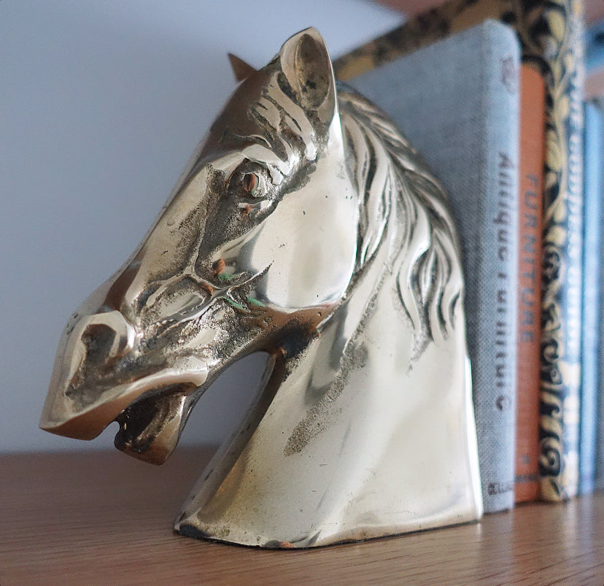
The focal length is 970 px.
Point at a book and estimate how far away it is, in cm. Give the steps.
Pixel: (480, 206)
Edge pixels: (451, 39), (509, 506)
Span in the image = √((509 - 451)² + (506 - 39)²) = 471 px
Real span ≈ 17.9 cm
Depth = focal length × real span / span in the image = 970 × 17.9 / 471 = 36.9 cm
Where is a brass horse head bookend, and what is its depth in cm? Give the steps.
Pixel: (303, 298)
Edge pixels: (281, 50), (303, 546)
Span in the image = √((303 - 281)² + (546 - 50)²) = 496 px
Real span ≈ 15.3 cm
Depth = focal length × real span / span in the image = 970 × 15.3 / 496 = 29.9 cm
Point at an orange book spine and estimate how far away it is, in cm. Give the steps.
Pixel: (530, 287)
Edge pixels: (527, 498), (530, 68)
Span in the image = √((530 - 527)² + (498 - 68)²) = 430 px
Real span ≈ 17.3 cm
Depth = focal length × real span / span in the image = 970 × 17.3 / 430 = 39.0 cm
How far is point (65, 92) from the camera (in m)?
0.41
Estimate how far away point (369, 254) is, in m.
0.32
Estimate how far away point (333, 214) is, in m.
0.30
